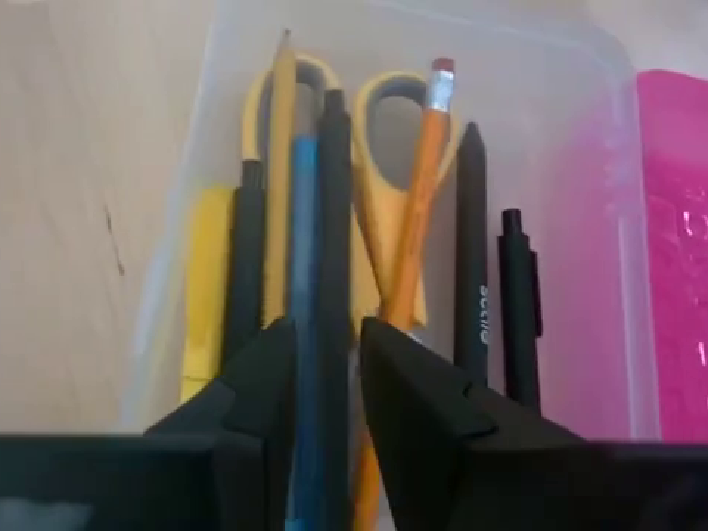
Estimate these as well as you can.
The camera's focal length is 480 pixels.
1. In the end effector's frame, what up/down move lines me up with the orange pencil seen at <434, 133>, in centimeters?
up by 4.1 centimeters
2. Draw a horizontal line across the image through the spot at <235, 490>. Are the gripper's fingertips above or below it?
above
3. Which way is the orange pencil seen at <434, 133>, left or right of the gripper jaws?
right
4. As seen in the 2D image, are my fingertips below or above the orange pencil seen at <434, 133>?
below
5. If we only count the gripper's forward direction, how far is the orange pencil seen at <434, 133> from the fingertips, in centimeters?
6.3 centimeters
